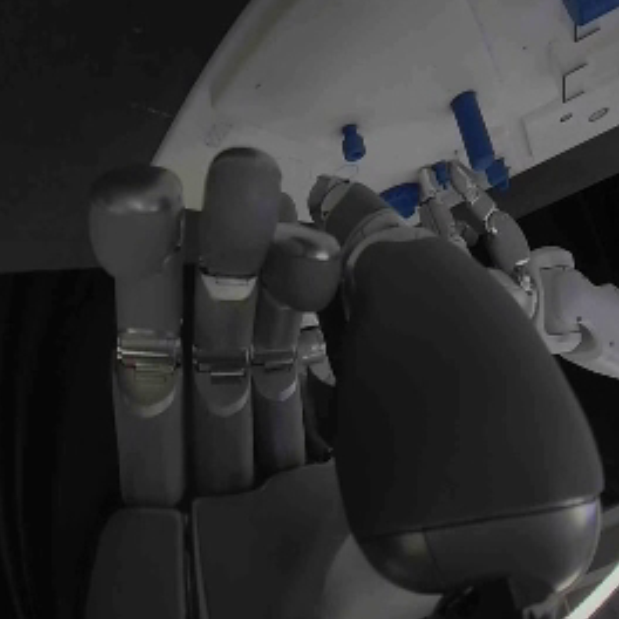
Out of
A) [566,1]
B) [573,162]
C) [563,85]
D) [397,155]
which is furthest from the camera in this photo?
[573,162]

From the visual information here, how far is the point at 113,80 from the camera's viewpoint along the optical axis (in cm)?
11.5

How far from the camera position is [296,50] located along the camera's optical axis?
10.6 cm

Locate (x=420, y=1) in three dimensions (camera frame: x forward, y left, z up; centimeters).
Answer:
(9.1, -4.0, 9.4)

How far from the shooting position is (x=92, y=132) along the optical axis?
13.8 centimetres

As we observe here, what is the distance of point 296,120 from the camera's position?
0.148 meters

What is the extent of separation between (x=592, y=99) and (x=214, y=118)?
296 mm

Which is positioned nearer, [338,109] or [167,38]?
[167,38]

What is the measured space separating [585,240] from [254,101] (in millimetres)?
1423

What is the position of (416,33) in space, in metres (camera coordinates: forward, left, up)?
(0.106, -0.043, 0.093)

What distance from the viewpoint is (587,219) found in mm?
936

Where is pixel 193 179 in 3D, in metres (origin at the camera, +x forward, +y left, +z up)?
(0.197, 0.079, 0.068)

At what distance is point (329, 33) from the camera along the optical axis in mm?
101

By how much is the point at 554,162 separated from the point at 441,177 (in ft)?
0.702

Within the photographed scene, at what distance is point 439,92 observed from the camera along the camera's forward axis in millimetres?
145

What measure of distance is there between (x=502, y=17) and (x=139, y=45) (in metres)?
0.174

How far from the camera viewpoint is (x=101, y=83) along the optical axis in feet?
0.374

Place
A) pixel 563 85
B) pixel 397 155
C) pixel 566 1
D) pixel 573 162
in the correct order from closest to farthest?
pixel 566 1 < pixel 563 85 < pixel 397 155 < pixel 573 162

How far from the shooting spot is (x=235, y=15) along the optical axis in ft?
0.342

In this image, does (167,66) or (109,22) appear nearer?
(109,22)

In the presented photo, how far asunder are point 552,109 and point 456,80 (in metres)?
0.135

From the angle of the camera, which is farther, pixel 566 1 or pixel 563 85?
pixel 563 85

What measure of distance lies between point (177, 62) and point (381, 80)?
96 mm
